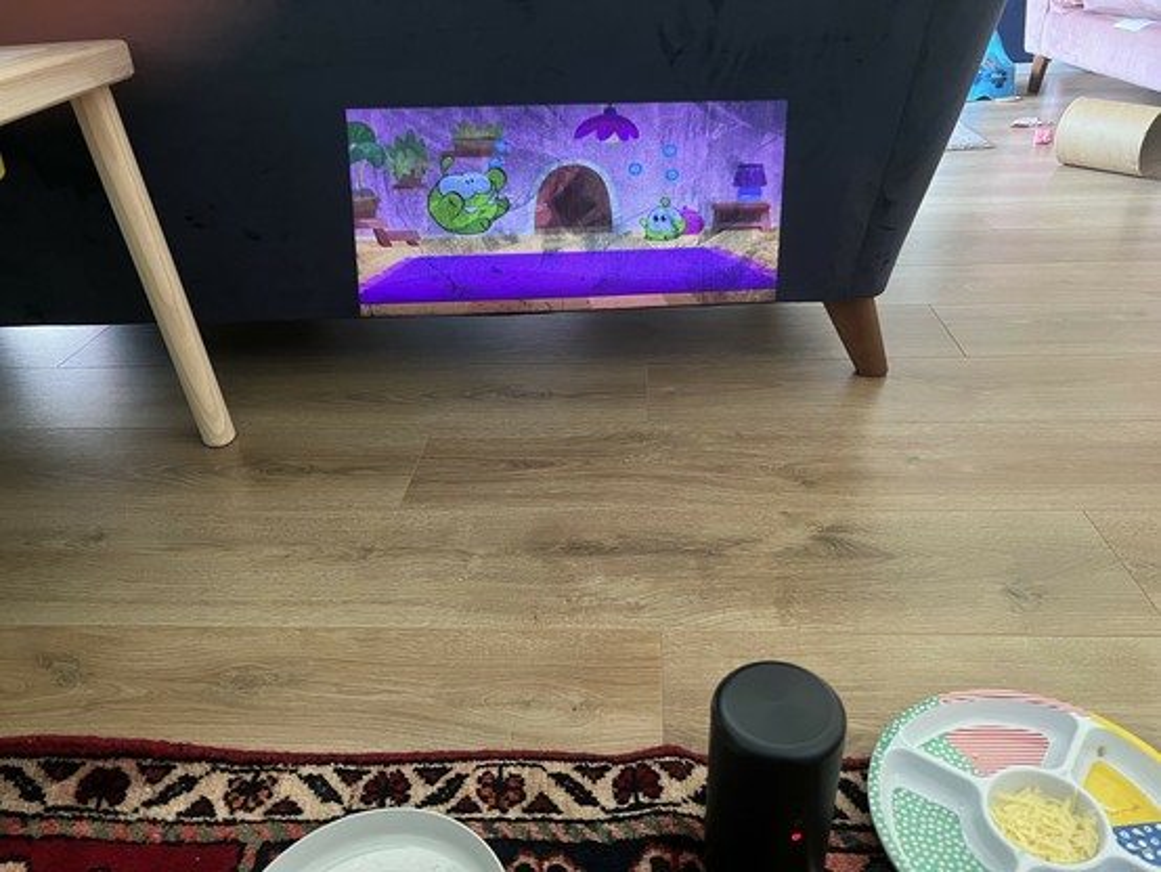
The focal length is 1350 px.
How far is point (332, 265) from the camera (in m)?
1.738
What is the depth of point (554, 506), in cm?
161.4
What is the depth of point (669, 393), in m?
1.873
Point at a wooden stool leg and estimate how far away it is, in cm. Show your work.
Position in the image: (154, 260)
Opposite edges: (91, 93), (221, 445)
Apparent span = √((221 − 91)² + (445 − 93)²) = 375 px
Real span ≈ 45.0 cm
Distance = focal length × real span / apparent span = 1350 × 45.0 / 375 = 162.0 cm
